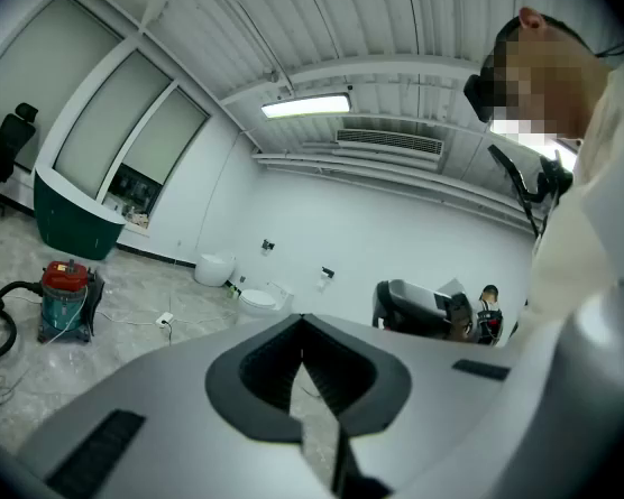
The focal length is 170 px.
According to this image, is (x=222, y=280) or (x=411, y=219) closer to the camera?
(x=411, y=219)

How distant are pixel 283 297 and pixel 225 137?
2.870 m

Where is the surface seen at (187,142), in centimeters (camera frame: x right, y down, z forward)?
(-201.6, -172.4, 202.8)

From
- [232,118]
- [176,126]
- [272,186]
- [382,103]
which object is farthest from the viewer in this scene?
[272,186]

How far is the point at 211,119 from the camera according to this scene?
2.046 metres

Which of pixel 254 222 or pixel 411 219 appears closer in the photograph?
pixel 411 219

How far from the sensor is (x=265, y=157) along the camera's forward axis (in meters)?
2.830

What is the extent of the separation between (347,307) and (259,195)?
2.591 metres

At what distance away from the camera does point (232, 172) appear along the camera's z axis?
280.1 centimetres

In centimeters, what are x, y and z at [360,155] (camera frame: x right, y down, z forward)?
(67.5, -125.1, 204.0)

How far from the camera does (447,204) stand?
6.237ft

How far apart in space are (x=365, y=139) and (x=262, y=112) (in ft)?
5.639

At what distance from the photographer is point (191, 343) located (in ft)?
0.224

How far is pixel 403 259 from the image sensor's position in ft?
6.791

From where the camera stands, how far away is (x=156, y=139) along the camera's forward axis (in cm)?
160.2

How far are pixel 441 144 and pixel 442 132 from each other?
0.181m

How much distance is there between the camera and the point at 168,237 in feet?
7.289

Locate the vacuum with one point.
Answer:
(67, 299)
